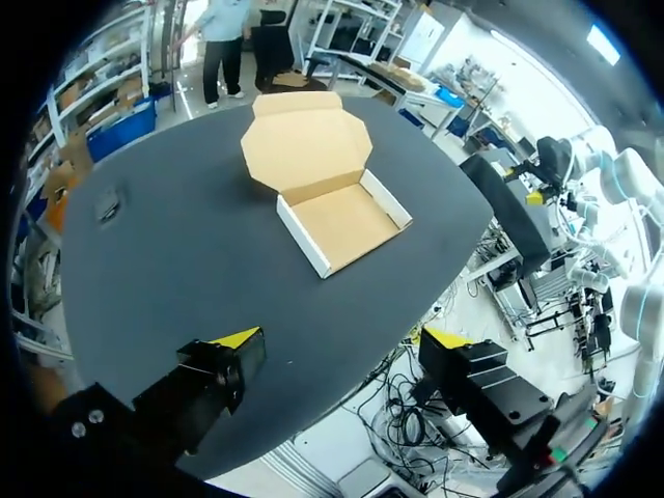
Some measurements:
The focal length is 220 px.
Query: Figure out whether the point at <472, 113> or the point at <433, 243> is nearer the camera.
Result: The point at <433, 243>.
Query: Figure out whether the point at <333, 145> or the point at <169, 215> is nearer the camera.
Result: The point at <169, 215>.
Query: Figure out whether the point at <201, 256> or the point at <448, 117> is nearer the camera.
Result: The point at <201, 256>.
